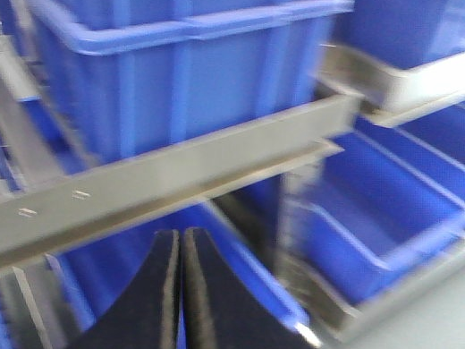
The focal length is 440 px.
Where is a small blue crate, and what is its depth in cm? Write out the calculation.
Location: (378, 221)
Opposite edges: (332, 283), (411, 170)
Size in the image = sqrt((411 - 332)^2 + (283 - 170)^2) = 138 px
True size: about 36.6 cm
Distance from the camera = focal length * true size / size in the image = 440 * 36.6 / 138 = 116.7 cm
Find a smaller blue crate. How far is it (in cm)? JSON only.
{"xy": [406, 21], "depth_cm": 68.3}
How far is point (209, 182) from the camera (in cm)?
60.4
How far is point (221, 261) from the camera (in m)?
0.10
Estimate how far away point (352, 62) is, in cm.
77.0
